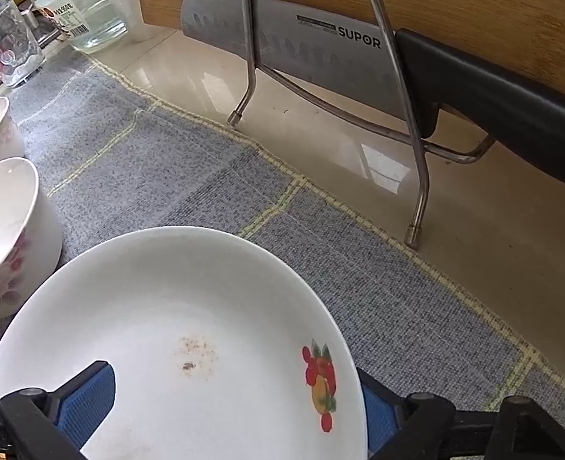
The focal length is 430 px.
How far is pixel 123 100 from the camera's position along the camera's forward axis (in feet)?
1.09

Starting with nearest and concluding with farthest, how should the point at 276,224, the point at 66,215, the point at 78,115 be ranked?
the point at 276,224 < the point at 66,215 < the point at 78,115

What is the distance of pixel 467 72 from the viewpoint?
0.457ft

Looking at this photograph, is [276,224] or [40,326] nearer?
[40,326]

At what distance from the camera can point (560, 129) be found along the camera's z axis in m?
0.12

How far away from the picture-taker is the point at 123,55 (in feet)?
1.32

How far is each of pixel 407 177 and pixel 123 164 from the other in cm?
19.2

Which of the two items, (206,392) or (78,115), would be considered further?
(78,115)

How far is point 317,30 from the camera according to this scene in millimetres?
186

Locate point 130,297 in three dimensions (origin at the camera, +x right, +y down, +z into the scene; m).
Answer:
(-0.060, 0.027, 0.166)

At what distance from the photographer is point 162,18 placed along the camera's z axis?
28.3 centimetres

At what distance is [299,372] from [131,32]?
40.2cm

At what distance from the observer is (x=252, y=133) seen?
0.891 feet

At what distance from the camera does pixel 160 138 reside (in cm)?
29.2

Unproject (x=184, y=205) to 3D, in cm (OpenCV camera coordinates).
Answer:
(-5.6, -1.4, 24.7)

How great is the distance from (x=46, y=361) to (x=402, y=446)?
0.481 ft

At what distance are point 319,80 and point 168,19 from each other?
0.14m
